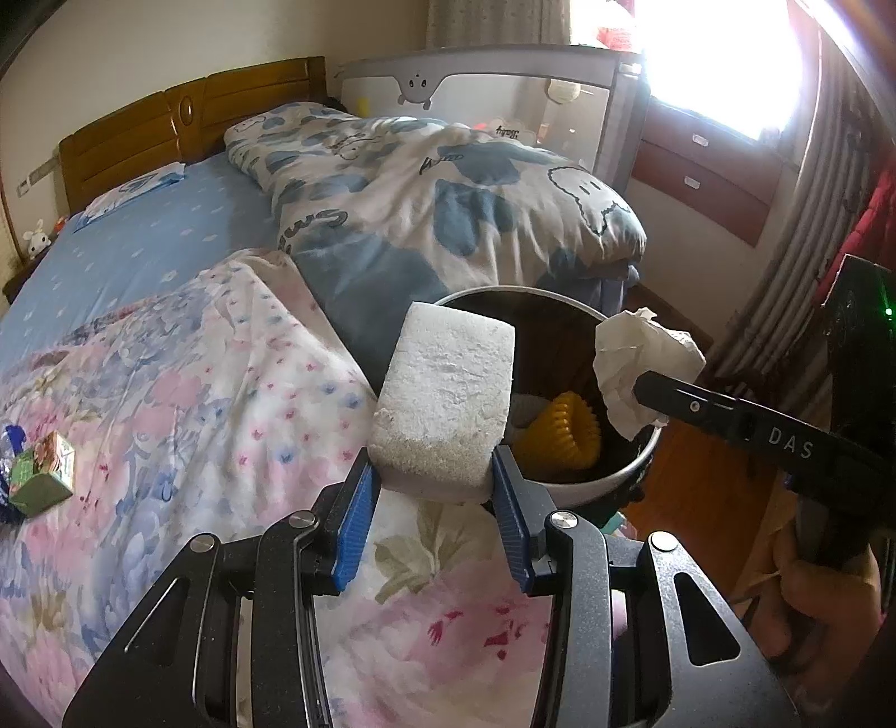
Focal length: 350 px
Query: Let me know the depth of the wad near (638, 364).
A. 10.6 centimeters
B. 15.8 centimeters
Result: B. 15.8 centimeters
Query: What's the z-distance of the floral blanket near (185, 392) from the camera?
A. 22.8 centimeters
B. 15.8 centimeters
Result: A. 22.8 centimeters
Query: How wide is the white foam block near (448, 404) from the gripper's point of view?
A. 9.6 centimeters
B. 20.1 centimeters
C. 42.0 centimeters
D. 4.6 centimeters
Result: D. 4.6 centimeters
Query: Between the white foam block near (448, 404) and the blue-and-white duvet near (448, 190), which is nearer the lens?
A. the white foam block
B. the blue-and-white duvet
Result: A. the white foam block
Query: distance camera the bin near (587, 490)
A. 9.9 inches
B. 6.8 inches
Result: B. 6.8 inches
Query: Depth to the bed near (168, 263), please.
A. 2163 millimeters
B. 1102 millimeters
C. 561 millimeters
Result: C. 561 millimeters
